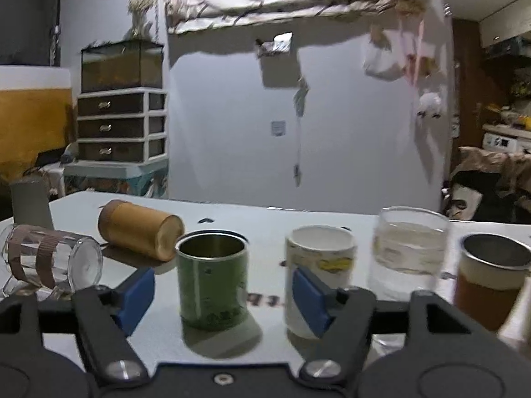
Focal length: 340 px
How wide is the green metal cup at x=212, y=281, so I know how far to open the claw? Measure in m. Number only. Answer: 0.067
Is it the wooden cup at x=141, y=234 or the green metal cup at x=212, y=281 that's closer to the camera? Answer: green metal cup
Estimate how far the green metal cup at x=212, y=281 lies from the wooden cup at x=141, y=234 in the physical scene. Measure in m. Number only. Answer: 0.184
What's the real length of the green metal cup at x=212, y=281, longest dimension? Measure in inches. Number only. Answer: 4.2
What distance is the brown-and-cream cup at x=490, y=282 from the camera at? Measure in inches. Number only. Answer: 8.2
